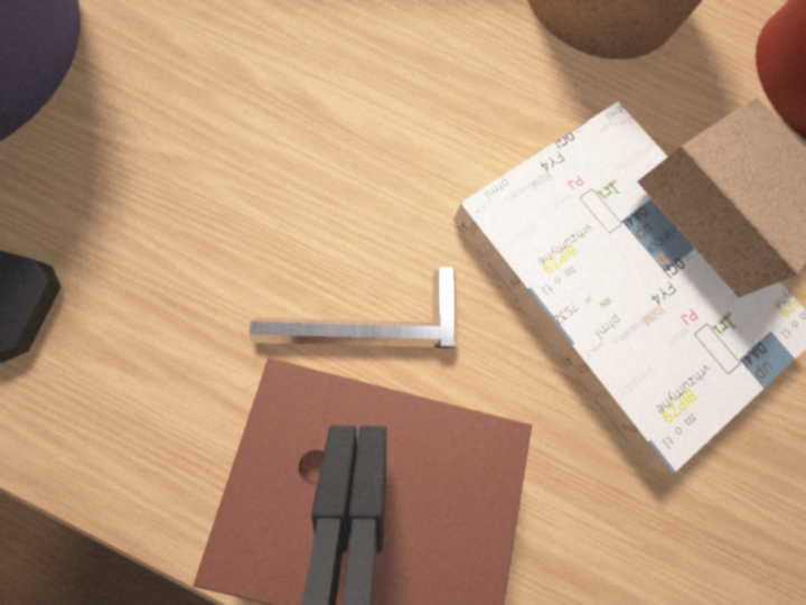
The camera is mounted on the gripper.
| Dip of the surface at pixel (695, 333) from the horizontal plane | 0 deg |
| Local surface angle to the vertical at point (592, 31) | 2 deg |
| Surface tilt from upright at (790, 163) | 72 deg |
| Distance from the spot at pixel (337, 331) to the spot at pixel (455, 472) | 6.0 cm |
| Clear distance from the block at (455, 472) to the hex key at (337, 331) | 0.8 cm |
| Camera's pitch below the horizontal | 75 deg |
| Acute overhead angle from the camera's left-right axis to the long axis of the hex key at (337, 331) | 1 deg |
